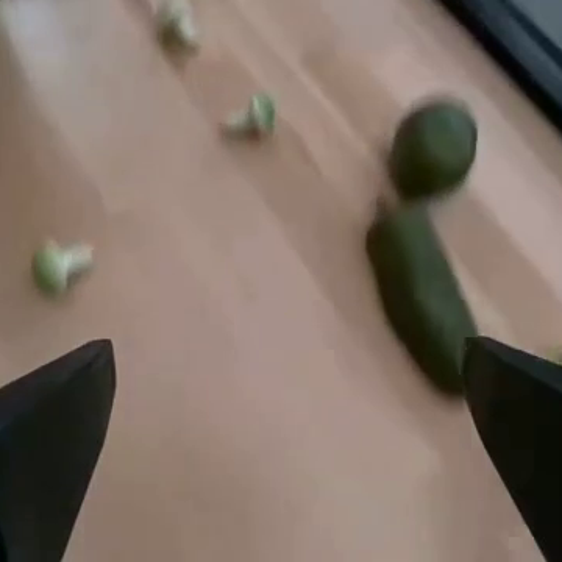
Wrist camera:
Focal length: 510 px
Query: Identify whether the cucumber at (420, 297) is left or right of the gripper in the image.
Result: Right.
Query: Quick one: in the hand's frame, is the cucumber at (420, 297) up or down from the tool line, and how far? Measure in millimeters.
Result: Down: 64 mm.
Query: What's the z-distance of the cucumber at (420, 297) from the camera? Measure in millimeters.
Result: ~312 mm.
